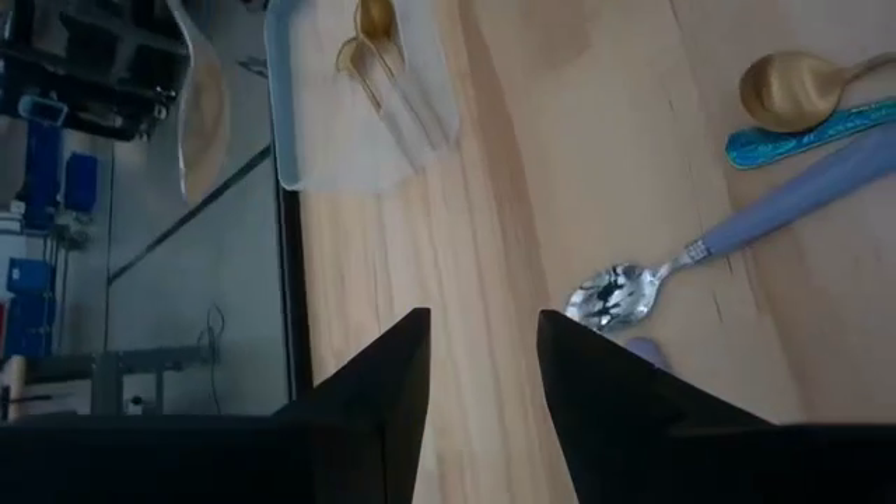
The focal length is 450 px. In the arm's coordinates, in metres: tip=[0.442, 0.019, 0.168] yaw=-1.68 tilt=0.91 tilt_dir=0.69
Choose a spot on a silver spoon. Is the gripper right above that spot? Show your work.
Silver spoon: pixel (616, 296)
Where the gripper would land: (695, 350)
Error right in the image ≈ -0.030 m
Error up in the image ≈ 0.029 m
Image right, in the arm's axes = (cos(yaw), sin(yaw)) = (cos(-1.68), sin(-1.68)) = (-0.109, -0.994)
Image up, in the arm's axes = (-sin(yaw), cos(yaw)) = (0.994, -0.109)
Move = error right × image right + error up × image up = -0.030 × (-0.109, -0.994) + 0.029 × (0.994, -0.109) = (0.032, 0.027) m
New position = tip + move = (0.442, 0.019) + (0.032, 0.027) = (0.474, 0.046) m
Distance to move = √(0.032² + 0.027²) = 0.042 m
Lined up (within 0.02 m)? 0.042 ≥ 0.02, so no
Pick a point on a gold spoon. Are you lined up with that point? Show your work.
Gold spoon: pixel (791, 87)
Where the gripper would land: (695, 350)
Error right in the image ≈ 0.060 m
Error up in the image ≈ 0.115 m
Image right, in the arm's axes = (cos(yaw), sin(yaw)) = (cos(-1.68), sin(-1.68)) = (-0.109, -0.994)
Image up, in the arm's axes = (-sin(yaw), cos(yaw)) = (0.994, -0.109)
Move = error right × image right + error up × image up = 0.060 × (-0.109, -0.994) + 0.115 × (0.994, -0.109) = (0.108, -0.072) m
New position = tip + move = (0.442, 0.019) + (0.108, -0.072) = (0.550, -0.053) m
Distance to move = √(0.108² + (-0.072)²) = 0.130 m
Lined up (within 0.02 m)? 0.130 ≥ 0.02, so no
